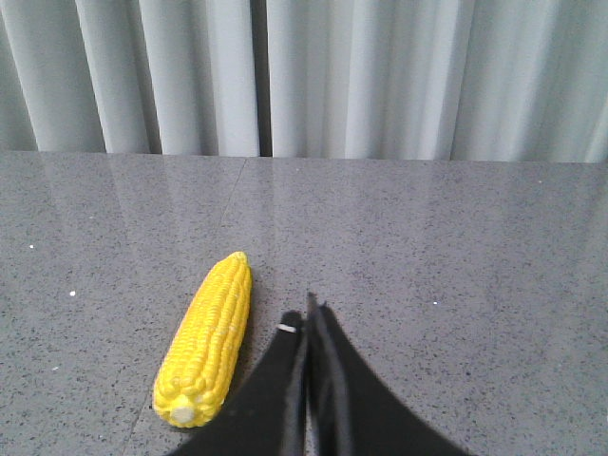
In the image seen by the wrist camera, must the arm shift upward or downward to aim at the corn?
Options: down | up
down
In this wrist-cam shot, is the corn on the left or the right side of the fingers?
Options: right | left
left
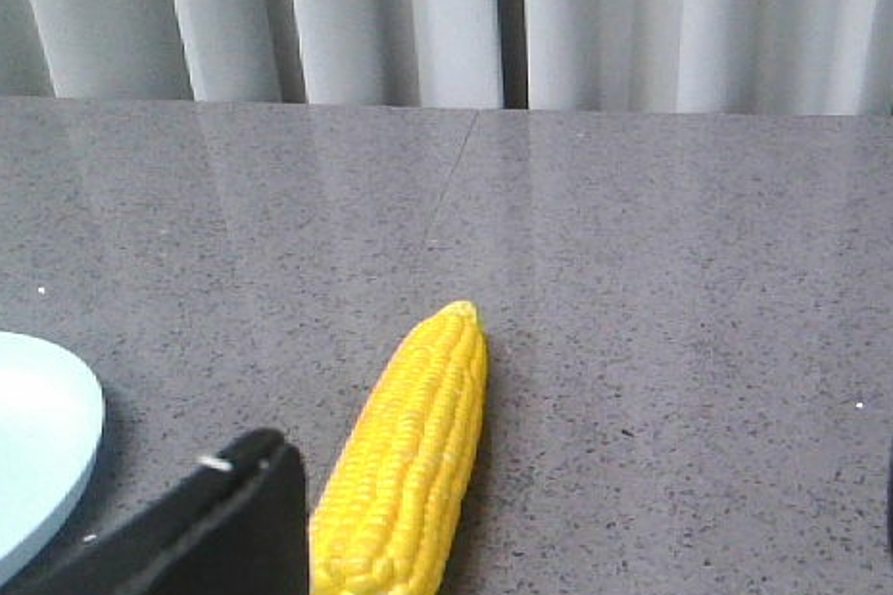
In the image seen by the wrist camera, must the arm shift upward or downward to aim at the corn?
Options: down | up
down
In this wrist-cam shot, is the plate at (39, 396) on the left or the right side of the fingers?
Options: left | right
left
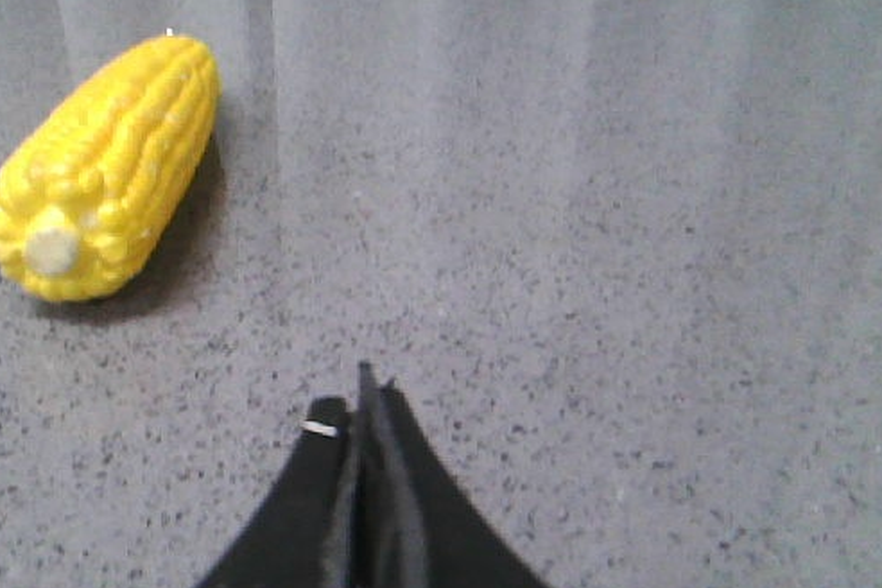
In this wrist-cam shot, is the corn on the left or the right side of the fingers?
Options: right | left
left
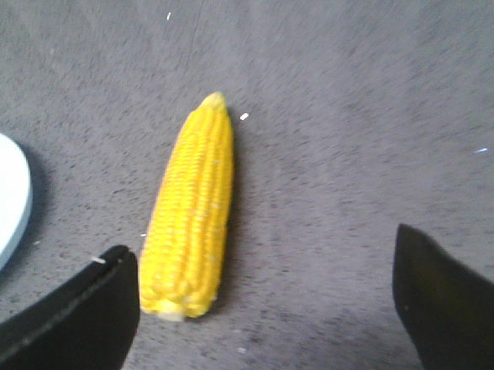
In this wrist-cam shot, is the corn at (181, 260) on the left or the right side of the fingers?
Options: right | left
left
